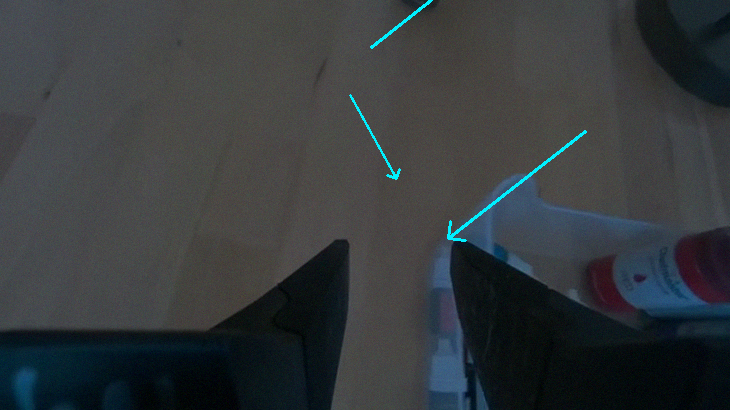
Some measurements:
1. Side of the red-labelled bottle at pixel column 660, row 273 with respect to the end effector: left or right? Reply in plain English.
Right for the red-labelled bottle at pixel column 660, row 273.
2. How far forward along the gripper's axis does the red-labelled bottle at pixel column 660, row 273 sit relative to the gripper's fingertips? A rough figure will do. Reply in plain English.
The red-labelled bottle at pixel column 660, row 273 is 71 millimeters ahead.
